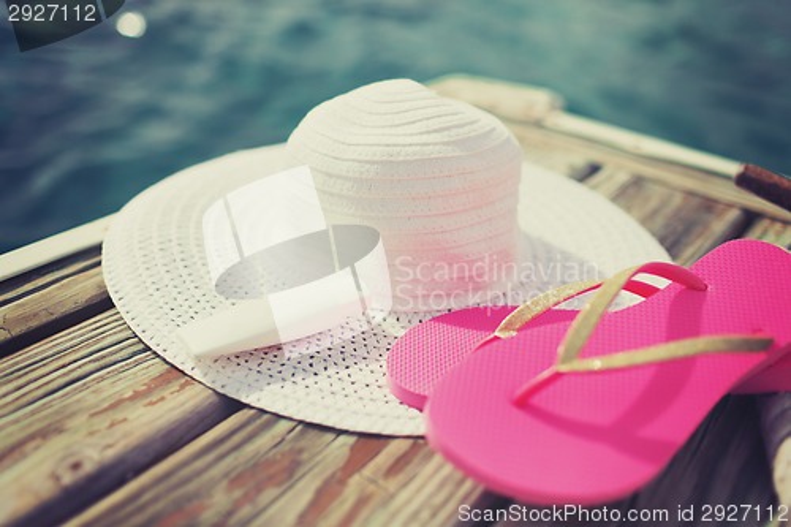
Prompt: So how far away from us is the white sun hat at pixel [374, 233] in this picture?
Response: 57.5 cm

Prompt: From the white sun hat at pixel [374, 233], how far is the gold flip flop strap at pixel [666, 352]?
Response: 20.5 cm

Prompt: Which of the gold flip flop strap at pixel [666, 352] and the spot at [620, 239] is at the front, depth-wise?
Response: the gold flip flop strap at pixel [666, 352]

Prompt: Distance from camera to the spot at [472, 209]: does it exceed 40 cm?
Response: yes

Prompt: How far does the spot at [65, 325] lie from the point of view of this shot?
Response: 58.8 cm

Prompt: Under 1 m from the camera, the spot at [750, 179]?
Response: yes

